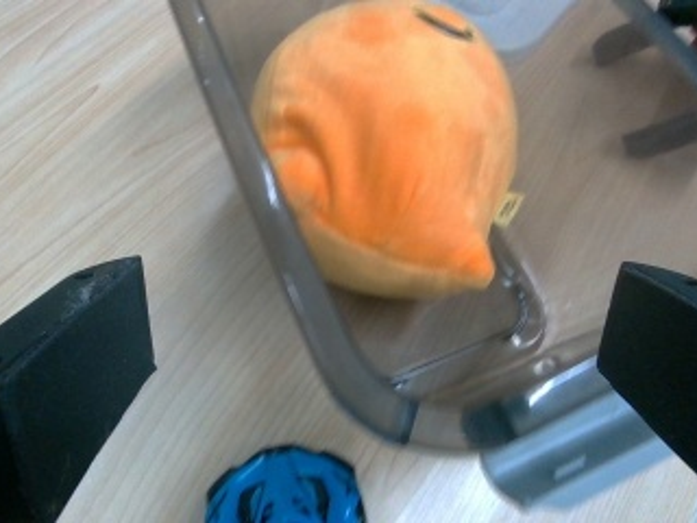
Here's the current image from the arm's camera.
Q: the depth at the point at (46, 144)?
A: The camera is 0.280 metres from the point at (46, 144).
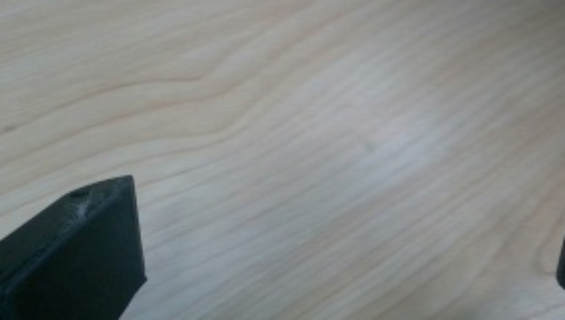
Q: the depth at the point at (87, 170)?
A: The camera is 0.146 metres from the point at (87, 170).
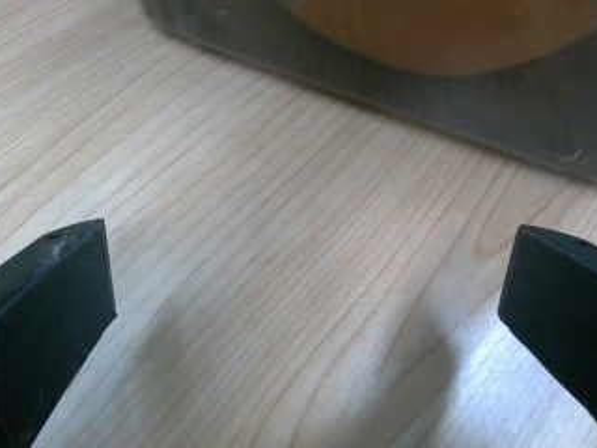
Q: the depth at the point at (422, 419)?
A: The camera is 0.103 metres from the point at (422, 419).
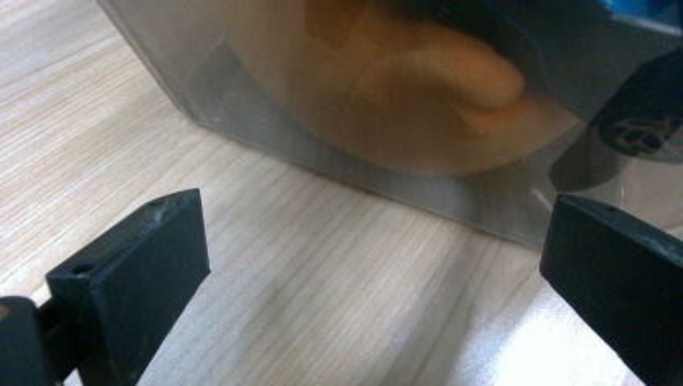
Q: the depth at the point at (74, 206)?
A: The camera is 0.133 metres from the point at (74, 206).
